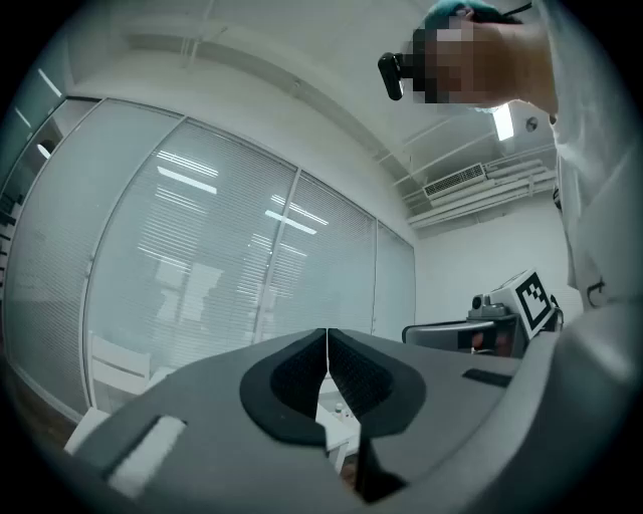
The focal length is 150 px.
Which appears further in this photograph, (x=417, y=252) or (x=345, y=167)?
(x=417, y=252)

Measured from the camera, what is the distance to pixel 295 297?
3.353ft

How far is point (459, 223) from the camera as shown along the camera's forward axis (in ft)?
6.587

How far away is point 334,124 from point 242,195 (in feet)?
5.631

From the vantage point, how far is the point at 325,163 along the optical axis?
1428mm

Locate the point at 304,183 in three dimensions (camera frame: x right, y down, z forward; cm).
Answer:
(-15.5, -64.5, 125.0)

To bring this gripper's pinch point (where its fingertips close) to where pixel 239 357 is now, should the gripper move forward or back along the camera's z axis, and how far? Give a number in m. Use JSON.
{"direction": "back", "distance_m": 0.045}

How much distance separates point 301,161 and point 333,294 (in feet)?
4.014

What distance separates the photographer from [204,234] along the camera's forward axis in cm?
75.3

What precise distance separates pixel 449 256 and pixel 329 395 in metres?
2.478

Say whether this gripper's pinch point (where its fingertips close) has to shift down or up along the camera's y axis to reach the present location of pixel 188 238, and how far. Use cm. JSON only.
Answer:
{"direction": "up", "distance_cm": 15.6}

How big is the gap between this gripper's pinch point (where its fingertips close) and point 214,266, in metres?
0.909

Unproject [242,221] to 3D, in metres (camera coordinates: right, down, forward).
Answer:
(-0.518, -0.228, 0.903)

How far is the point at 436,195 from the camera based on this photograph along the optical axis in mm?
1746

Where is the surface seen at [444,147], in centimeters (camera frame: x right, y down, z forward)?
(170.7, -153.8, 150.0)

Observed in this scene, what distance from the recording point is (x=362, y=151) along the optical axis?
193.1cm

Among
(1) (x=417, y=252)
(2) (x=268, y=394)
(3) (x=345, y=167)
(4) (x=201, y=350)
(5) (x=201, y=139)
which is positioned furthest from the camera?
(1) (x=417, y=252)

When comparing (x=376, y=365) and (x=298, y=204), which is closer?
(x=376, y=365)

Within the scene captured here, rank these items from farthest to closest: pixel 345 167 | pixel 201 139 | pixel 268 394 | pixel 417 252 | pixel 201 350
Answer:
pixel 417 252, pixel 345 167, pixel 201 139, pixel 201 350, pixel 268 394

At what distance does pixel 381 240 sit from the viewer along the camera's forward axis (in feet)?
5.740

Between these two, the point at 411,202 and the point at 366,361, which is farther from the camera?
the point at 411,202

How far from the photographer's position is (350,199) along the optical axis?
1.520 meters

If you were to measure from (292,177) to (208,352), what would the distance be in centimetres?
138.8

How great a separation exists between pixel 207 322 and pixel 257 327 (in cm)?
29.0

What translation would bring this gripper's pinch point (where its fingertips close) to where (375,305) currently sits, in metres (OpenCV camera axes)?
(0.534, 0.456, 1.365)

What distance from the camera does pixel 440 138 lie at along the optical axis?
1.410 meters

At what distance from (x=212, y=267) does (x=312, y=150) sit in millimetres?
1406
